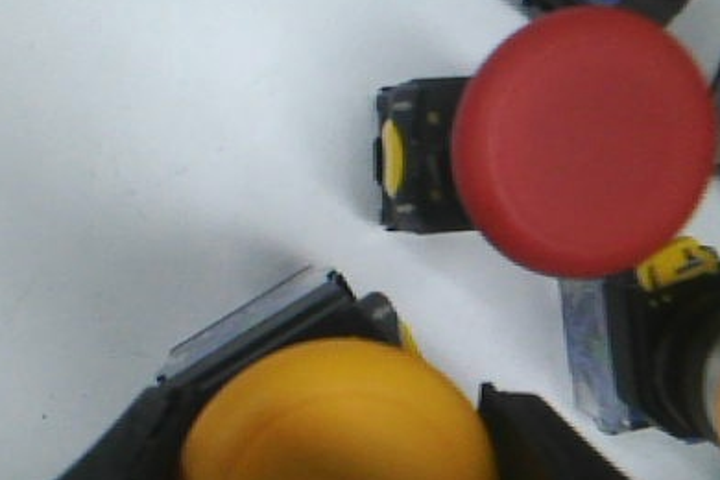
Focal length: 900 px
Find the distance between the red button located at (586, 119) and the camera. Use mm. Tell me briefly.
About 127 millimeters from the camera.
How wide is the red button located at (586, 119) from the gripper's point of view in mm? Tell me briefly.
About 38 millimeters, judging by the image.
